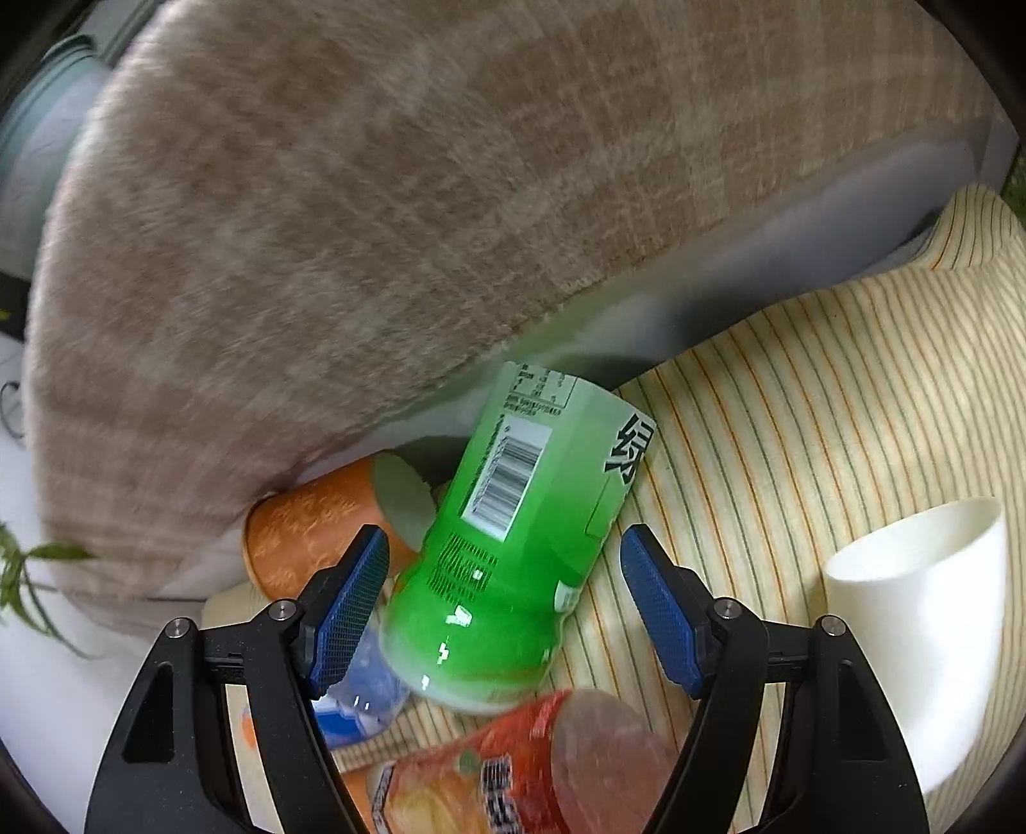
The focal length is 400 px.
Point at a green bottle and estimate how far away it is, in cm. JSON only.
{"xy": [513, 533], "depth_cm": 11.9}
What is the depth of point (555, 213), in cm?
8.7
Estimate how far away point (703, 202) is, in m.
0.093
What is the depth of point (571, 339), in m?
0.144
